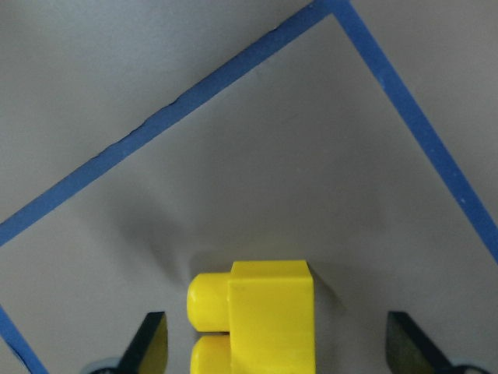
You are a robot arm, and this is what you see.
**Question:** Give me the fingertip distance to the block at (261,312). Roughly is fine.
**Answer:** Roughly 1 centimetre.

